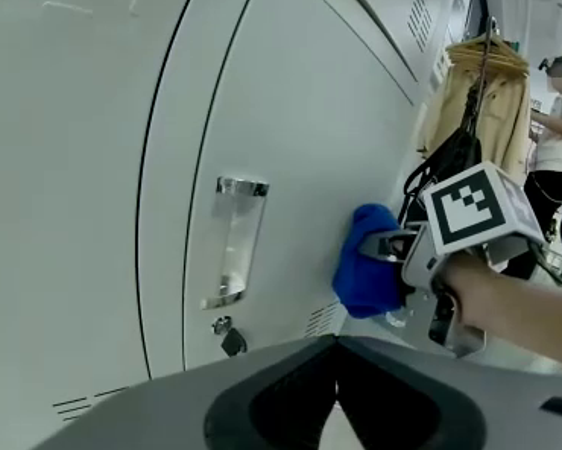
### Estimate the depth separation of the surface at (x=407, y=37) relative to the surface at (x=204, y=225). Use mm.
around 40 mm

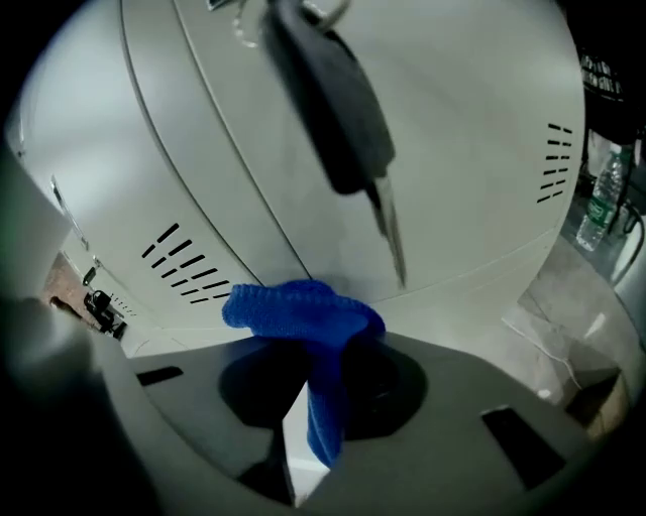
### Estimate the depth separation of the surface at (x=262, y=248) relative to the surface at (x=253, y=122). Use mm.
around 34 mm

